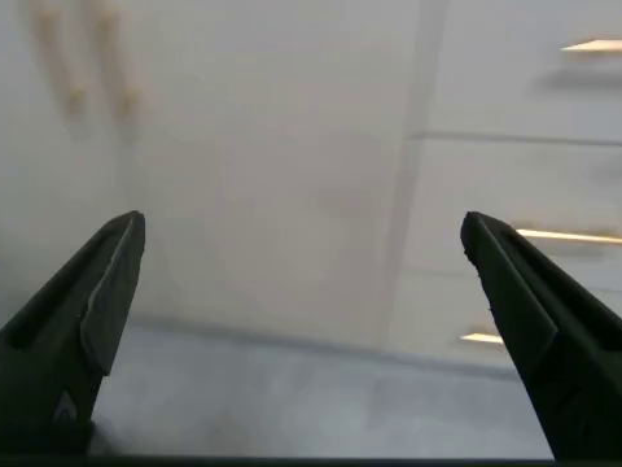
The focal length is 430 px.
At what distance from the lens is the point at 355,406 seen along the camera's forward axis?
80.7cm

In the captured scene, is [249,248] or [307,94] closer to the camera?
[307,94]

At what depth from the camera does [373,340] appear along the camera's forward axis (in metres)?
0.87

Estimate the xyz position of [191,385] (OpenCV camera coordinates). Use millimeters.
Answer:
(-242, 306, 836)

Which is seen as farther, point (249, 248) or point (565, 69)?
point (249, 248)

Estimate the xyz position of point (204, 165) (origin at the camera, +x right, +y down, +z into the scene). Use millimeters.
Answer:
(-158, -101, 614)

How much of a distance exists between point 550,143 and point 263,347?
641mm

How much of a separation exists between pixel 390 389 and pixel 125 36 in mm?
741

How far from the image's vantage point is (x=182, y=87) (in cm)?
53.3

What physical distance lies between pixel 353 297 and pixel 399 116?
0.36 metres

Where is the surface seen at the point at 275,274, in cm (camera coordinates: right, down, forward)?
(-6.5, 7.3, 75.8)

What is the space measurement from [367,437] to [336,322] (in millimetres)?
210

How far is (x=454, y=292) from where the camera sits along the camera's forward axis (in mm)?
745

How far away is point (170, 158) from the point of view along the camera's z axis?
0.61m

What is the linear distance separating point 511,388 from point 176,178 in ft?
2.43

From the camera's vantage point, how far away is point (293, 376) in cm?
85.1

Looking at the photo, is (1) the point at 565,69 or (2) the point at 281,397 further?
(2) the point at 281,397

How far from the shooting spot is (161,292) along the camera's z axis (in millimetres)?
845

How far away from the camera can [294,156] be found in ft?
1.93

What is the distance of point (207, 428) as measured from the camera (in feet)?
2.53

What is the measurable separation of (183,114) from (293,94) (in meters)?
0.15
